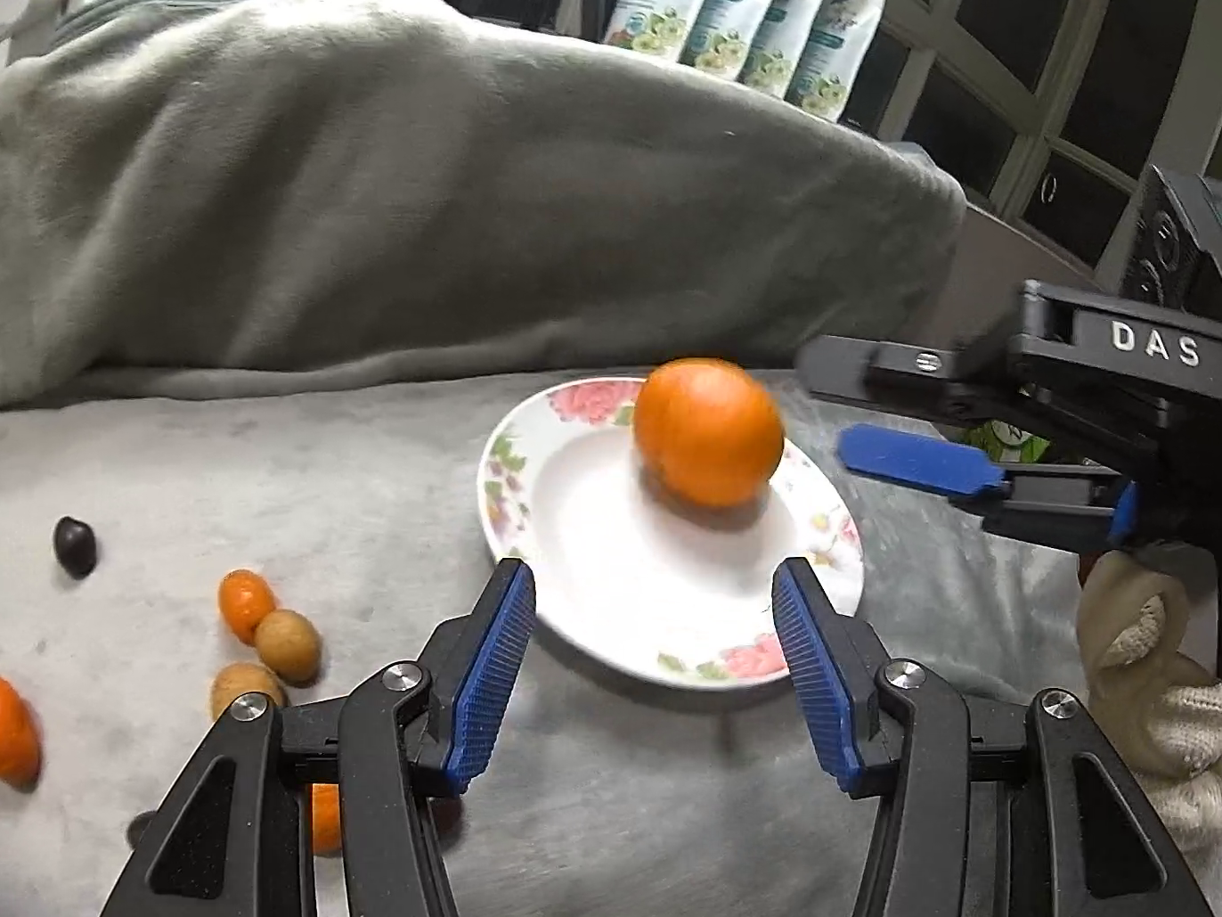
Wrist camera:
(1) Suppose a detector swapped the horizontal pixel positions of the large orange near (708,429) and the small orange near (243,593), with x growing rightward. Would the x-value it gives the small orange near (243,593) be too large or too small?
A: too large B: too small
Solution: A
(2) In the horizontal range covered by the small orange near (243,593) and the large orange near (708,429), is the large orange near (708,429) at the left or right end?
A: left B: right
Solution: B
(3) A rangefinder aimed at the small orange near (243,593) accidentally measured the large orange near (708,429) instead. Is the resulting reading for the small orange near (243,593) too low or too high?
A: too low B: too high
Solution: B
